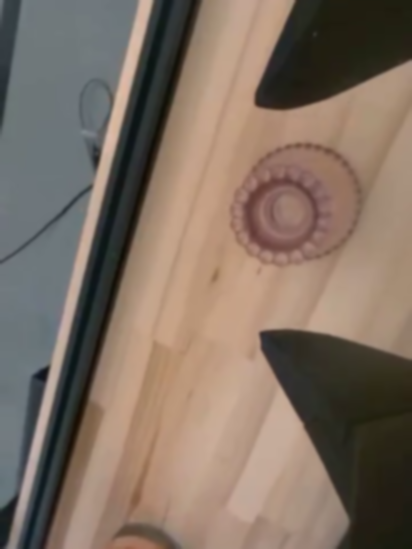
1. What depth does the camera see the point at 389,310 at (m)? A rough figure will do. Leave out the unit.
0.22
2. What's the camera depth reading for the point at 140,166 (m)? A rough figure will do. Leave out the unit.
0.24
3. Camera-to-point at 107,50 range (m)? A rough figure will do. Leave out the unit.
1.15
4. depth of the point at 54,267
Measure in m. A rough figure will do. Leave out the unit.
1.40
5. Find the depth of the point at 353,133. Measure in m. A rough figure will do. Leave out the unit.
0.20
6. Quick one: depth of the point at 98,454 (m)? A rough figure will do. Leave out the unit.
0.32
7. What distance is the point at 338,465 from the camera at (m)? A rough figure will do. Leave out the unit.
0.06
